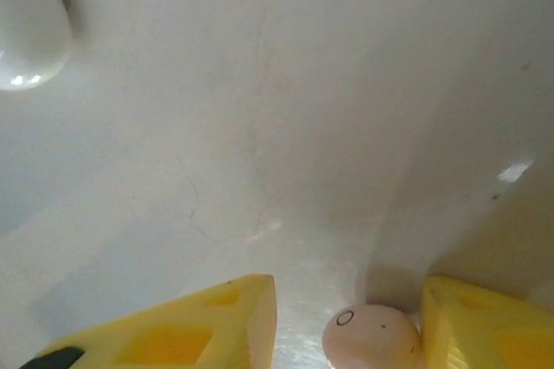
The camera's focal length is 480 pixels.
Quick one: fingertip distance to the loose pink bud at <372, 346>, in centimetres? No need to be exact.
roughly 1 centimetre

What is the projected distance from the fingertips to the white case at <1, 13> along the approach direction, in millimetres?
About 18 millimetres, forward only.

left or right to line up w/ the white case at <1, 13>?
Left.

